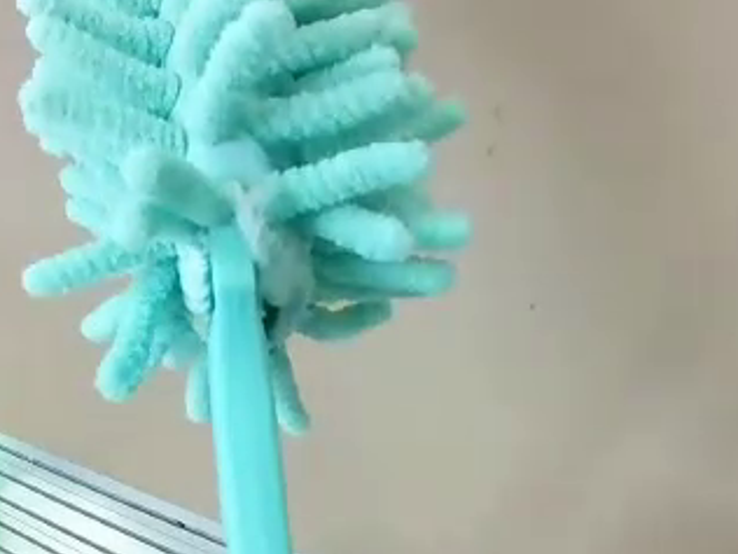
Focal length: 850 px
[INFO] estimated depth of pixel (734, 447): 40.2 cm.
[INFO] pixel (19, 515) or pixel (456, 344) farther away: Pixel (19, 515).
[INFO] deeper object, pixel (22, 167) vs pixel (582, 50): Pixel (22, 167).
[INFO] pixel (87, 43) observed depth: 16.1 cm.
